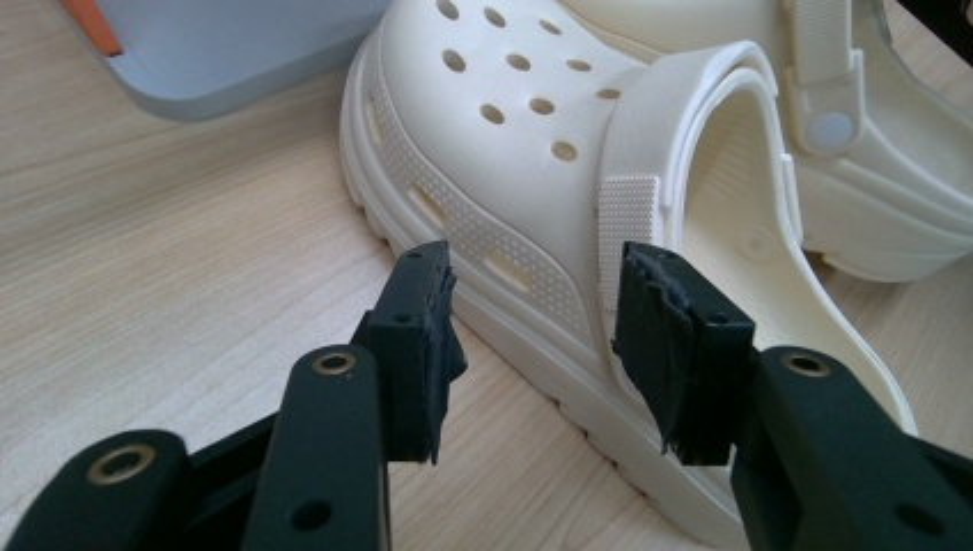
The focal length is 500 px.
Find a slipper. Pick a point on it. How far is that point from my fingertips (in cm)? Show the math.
Where the fingertips would meet: at (531, 284), depth ≈ 11.2 cm
Slipper: at (542, 150), depth ≈ 15.2 cm
Ahead = object depth - fingertip depth = 15.2 - 11.2 = 4.0 cm
Right of the fingertips ≈ 0.7 cm
Down from the fingertips ≈ -4.0 cm
Total distance = sqrt(ahead^2 + right^2 + down^2) = sqrt(4.0^2 + 0.7^2 + (-4.0)^2) = 5.7 cm
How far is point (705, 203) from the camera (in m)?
0.19
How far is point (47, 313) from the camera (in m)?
0.16
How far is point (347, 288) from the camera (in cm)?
18.7
